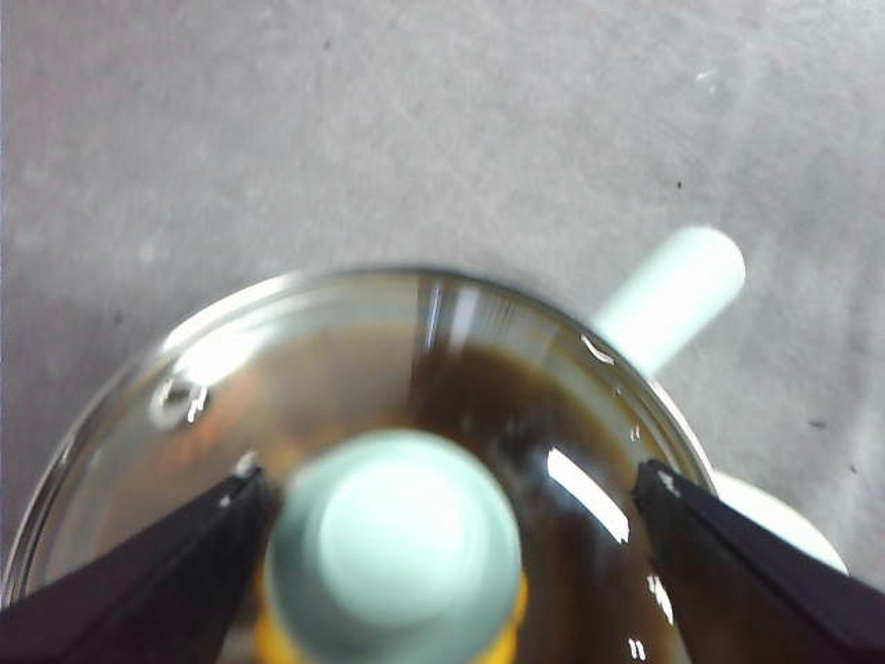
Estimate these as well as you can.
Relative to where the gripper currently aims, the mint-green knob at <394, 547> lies 1 centimetre left and 0 centimetres down.
